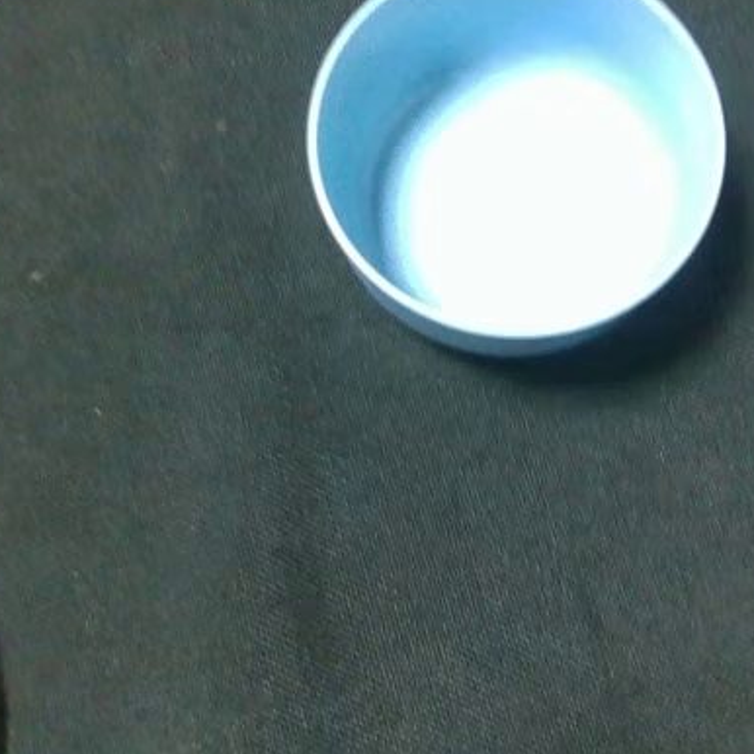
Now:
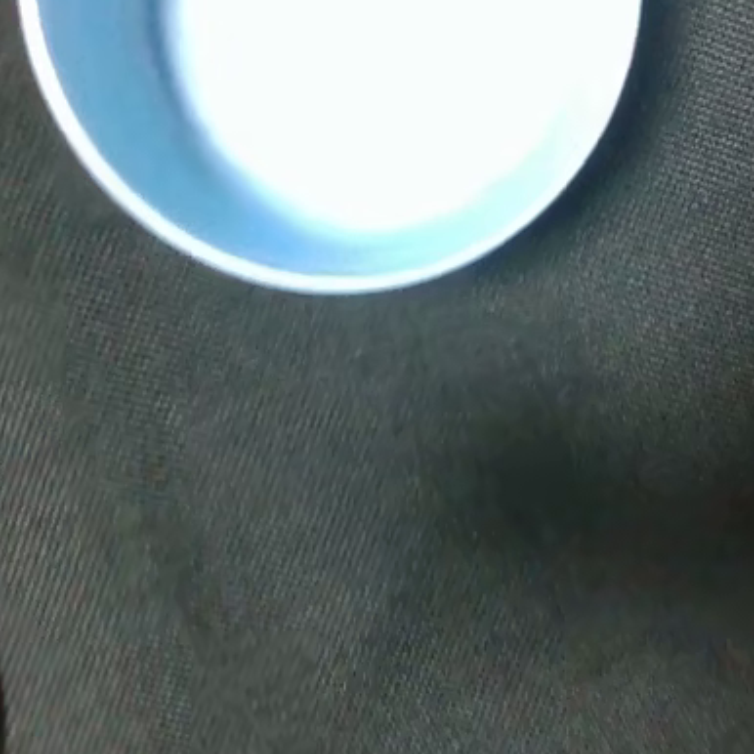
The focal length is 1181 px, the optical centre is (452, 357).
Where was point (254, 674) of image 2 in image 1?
[342, 703]
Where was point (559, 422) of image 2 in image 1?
[626, 531]
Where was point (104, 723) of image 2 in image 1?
[209, 721]
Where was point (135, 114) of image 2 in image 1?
[352, 232]
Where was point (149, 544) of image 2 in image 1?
[282, 568]
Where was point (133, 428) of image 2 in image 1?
[292, 472]
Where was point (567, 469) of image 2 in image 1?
[628, 573]
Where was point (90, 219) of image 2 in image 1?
[298, 312]
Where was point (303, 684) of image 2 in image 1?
[380, 722]
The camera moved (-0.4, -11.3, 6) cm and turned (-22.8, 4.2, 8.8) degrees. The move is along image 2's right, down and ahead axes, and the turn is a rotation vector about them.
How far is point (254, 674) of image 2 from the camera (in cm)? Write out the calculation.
In image 1: (342, 703)
Lens distortion: small
With the camera's turn undone = (342, 703) rotated by (22.8, -4.2, -8.8) degrees = (276, 244)
Disparity in y = 244 - 674 = -430 px
Pixels from centre = 244 - 357 = -113 px
Depth = (focal length * move down - pixels from centre * move ahead) / disparity = (1181 * (-11.3) - (-113) * 6) / (-430) = (-13345.3 - (-678)) / (-430) = -12667.3 / (-430) = 29.5 cm
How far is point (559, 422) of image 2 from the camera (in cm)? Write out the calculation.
In image 1: (626, 531)
Lens distortion: small
With the camera's turn undone = (626, 531) rotated by (22.8, -4.2, -8.8) degrees = (529, 33)
Disparity in y = 33 - 422 = -389 px
Pixels from centre = 33 - 357 = -324 px
Depth = (focal length * move down - pixels from centre * move ahead) / disparity = (1181 * (-11.3) - (-324) * 6) / (-389) = (-13345.3 - (-1944)) / (-389) = -11401.3 / (-389) = 29.3 cm
